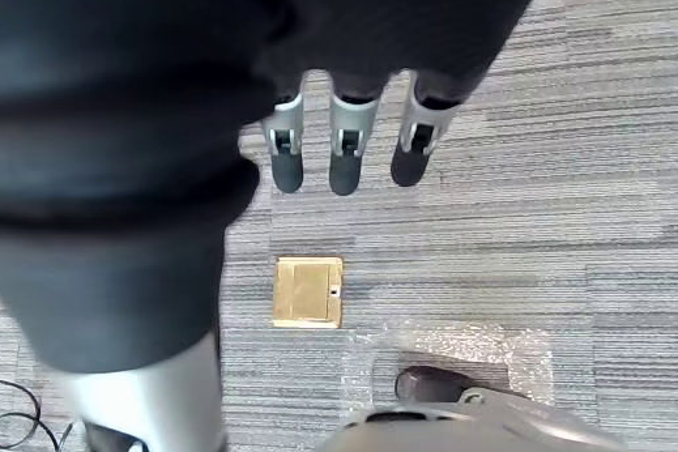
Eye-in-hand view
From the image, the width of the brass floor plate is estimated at 11 cm.
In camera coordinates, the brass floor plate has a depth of 62 cm.
